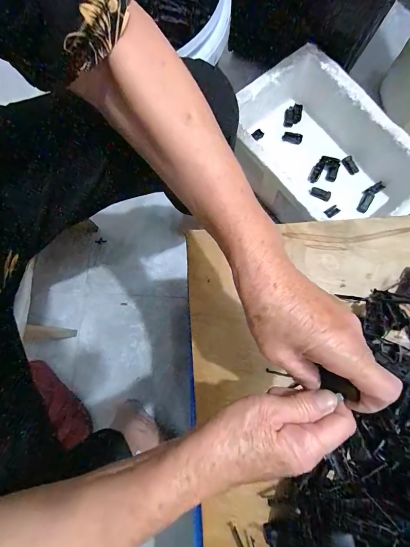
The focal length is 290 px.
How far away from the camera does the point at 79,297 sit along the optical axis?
0.696 metres

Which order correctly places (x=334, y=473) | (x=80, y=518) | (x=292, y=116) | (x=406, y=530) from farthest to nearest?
1. (x=292, y=116)
2. (x=334, y=473)
3. (x=406, y=530)
4. (x=80, y=518)

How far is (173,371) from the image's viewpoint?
2.128 ft

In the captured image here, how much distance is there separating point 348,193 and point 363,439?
1.834ft

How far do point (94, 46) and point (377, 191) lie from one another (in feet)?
2.238

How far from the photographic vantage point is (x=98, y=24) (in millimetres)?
192

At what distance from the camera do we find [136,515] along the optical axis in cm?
18.1

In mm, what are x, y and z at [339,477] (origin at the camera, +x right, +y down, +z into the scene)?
(136, 205, 290)

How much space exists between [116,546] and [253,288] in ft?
0.599

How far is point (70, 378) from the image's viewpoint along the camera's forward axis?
0.644 m

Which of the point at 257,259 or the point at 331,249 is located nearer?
the point at 257,259

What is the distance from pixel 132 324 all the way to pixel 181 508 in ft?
1.713

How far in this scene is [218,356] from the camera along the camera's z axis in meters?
0.356

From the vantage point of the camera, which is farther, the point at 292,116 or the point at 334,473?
the point at 292,116

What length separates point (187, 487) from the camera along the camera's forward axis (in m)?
0.186

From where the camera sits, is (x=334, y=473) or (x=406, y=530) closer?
(x=406, y=530)

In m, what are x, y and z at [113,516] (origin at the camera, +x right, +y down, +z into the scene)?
(-0.058, 0.153, 0.181)

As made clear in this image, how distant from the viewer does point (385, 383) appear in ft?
0.609

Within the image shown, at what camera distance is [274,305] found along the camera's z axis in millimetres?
201

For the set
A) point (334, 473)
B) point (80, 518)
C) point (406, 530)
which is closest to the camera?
point (80, 518)

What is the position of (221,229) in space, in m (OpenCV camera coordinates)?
(0.012, -0.032, 0.211)

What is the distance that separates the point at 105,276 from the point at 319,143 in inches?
24.57

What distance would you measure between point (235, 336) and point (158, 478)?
0.192 m
